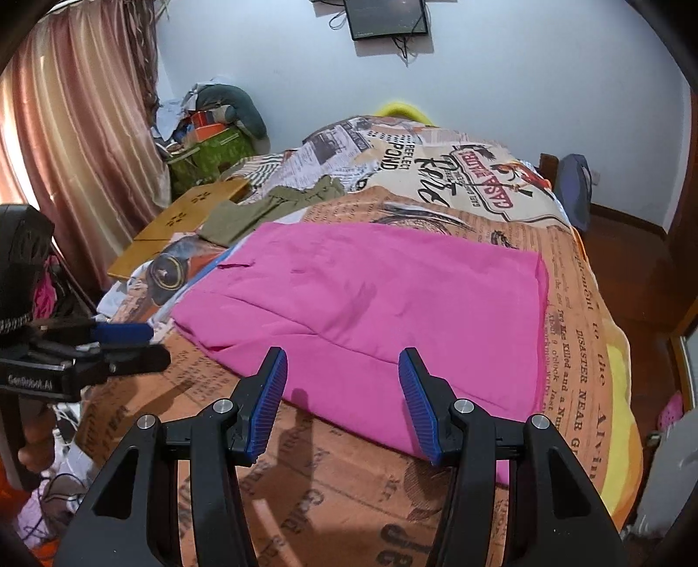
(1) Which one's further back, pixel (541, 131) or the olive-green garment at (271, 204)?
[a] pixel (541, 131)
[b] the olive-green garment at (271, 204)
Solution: a
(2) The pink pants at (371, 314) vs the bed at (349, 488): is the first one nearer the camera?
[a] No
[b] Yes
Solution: a
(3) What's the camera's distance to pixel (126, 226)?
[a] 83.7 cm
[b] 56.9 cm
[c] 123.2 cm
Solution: c
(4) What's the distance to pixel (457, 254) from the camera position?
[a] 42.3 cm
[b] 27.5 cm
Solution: b
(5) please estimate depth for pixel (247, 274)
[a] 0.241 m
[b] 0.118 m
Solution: a
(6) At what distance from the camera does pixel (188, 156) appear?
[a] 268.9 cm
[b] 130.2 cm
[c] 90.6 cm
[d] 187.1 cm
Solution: b
